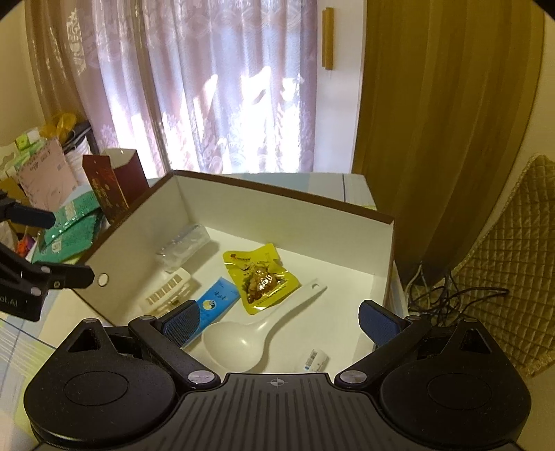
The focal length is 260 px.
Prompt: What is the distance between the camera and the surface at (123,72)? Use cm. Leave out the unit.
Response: 98.0

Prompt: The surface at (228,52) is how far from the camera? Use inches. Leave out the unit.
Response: 40.1

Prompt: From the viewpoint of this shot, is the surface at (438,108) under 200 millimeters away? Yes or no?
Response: no

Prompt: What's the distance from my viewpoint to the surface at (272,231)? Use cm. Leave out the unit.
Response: 38.7

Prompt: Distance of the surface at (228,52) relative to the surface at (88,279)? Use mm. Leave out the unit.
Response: 1289

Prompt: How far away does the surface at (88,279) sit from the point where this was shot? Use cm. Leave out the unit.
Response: 15.5

